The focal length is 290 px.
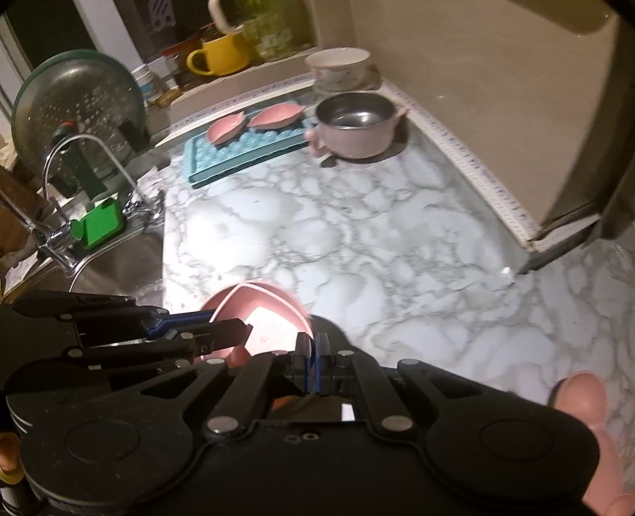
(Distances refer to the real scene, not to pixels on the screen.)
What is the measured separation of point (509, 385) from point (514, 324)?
0.07 metres

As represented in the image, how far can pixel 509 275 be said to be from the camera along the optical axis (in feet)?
0.97

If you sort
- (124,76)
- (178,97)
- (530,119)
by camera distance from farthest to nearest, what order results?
(178,97) → (124,76) → (530,119)

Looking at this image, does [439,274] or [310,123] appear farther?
[310,123]

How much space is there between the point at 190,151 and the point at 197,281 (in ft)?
0.94

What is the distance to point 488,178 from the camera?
0.985ft

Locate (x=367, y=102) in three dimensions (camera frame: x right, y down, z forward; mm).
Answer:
(92, -280, 425)

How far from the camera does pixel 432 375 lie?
0.08 metres

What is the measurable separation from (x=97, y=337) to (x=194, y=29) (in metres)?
0.57

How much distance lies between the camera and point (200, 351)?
0.17 meters

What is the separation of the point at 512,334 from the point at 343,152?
0.34 metres

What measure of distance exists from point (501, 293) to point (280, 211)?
1.023 ft

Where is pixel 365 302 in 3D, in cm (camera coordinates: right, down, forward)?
(5.9, 3.4, 32.3)

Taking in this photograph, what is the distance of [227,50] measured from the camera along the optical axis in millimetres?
418

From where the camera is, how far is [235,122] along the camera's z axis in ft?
1.64

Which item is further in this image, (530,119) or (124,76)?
(124,76)

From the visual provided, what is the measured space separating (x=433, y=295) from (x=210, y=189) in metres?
0.39

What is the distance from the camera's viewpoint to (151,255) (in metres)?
0.52

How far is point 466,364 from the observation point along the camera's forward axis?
26.5 cm

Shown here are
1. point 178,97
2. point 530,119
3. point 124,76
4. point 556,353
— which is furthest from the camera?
point 178,97

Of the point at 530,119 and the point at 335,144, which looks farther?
the point at 335,144

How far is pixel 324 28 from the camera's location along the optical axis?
421 millimetres

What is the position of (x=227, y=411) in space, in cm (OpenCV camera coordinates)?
(-1.9, 3.2, 6.1)
